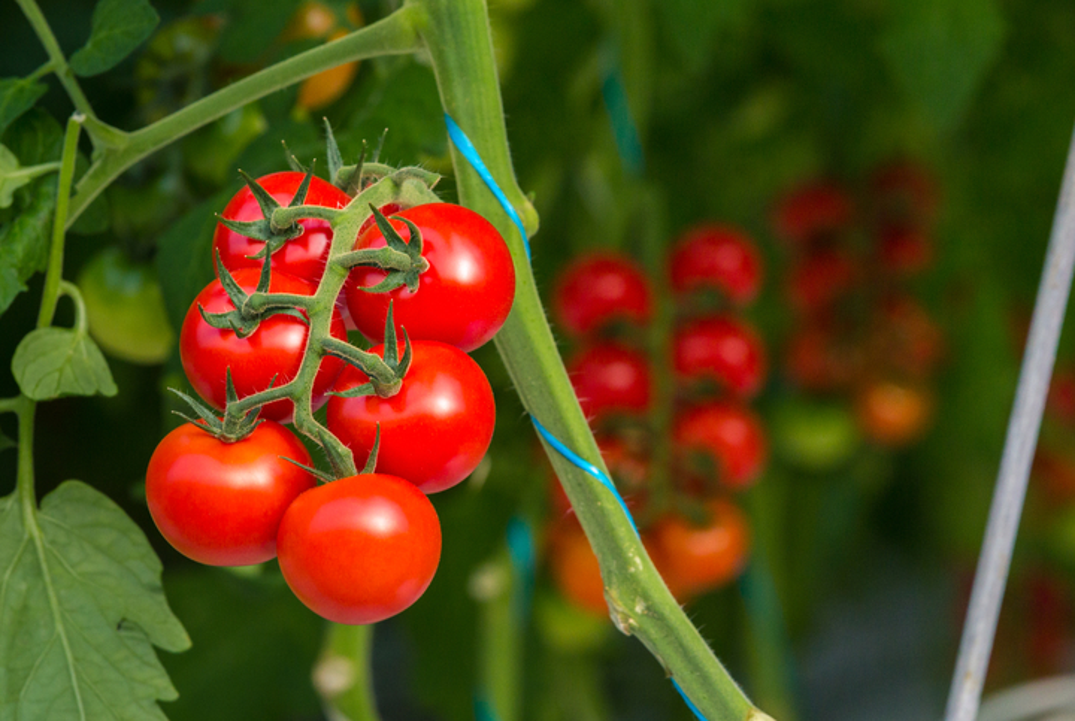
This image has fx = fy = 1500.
From the lens, the tomato stem at x=238, y=96 is about 46.8 cm away.
Looking through the camera, the blue plastic tie at x=485, y=176 is about 46.0 cm away.
The camera is separated from the hairy stem at x=60, y=223 by 47.9 cm.
From the lens, the surface at x=536, y=381 is about 46.1 cm away.
The picture puts the bunch of red tomatoes at x=406, y=414 at a depth of 41.4 cm.
The distance between the lens and the ripe red tomato at x=445, y=284 is 42.1 cm.
The surface at x=38, y=354 is at a depth of 46.6 cm.
The estimated depth of the surface at x=330, y=523 from the camera is 39.9 cm.
